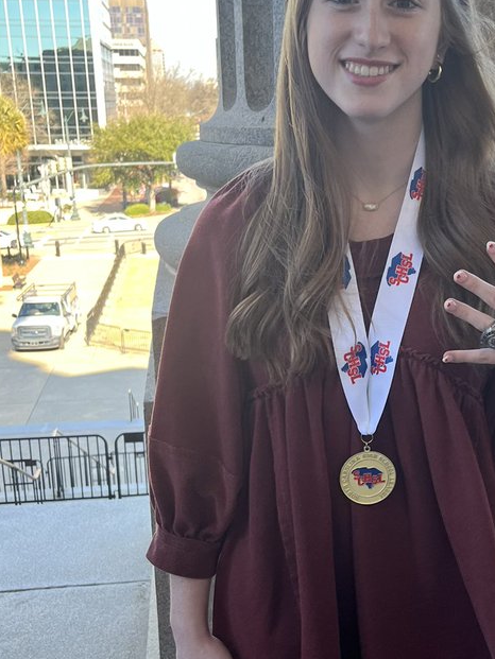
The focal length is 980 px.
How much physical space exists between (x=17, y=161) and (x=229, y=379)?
66405 millimetres

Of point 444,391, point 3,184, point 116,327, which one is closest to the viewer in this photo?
point 444,391

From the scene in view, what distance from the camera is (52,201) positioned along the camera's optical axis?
79.9 metres

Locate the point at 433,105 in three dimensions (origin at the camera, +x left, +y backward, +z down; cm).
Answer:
(-34, -179, -40)

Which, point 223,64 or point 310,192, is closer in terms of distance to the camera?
point 310,192

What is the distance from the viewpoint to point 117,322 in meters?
40.3

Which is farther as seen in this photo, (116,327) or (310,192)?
(116,327)

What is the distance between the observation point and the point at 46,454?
21.3 metres

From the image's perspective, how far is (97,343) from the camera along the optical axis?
3669cm

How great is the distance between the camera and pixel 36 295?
41.5 meters

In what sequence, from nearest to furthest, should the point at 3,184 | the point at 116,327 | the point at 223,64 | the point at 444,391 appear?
the point at 444,391
the point at 223,64
the point at 116,327
the point at 3,184

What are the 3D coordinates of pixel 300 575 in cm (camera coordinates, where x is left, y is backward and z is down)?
(-9, -164, 42)

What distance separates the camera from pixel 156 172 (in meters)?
76.4

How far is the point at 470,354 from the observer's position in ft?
5.04

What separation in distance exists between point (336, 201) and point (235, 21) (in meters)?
2.00

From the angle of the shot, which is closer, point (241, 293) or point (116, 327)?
point (241, 293)

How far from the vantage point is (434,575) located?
167 cm

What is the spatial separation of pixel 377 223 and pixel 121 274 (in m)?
50.3

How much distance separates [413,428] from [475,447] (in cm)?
13

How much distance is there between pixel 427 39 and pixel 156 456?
33.8 inches

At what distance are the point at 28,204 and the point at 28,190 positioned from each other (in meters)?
7.05

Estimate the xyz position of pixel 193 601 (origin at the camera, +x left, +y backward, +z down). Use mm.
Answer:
(103, -1833, 514)

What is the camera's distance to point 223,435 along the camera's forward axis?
1.73m
